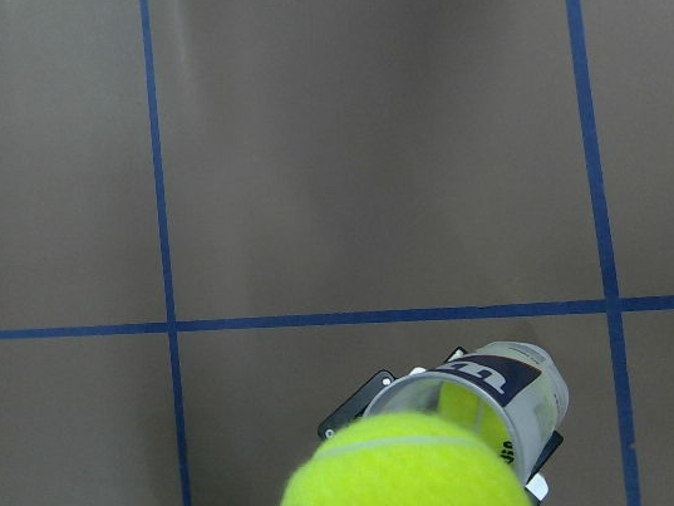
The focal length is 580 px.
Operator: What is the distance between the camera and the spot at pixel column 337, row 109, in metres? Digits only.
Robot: 0.503
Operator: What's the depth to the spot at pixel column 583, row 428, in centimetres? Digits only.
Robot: 43.5
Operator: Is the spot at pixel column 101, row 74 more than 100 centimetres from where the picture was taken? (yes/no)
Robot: no
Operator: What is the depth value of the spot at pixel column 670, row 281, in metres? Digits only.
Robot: 0.409
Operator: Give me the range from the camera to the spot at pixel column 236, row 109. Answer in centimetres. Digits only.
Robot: 54.2
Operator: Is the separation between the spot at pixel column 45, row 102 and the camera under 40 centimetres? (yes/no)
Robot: no
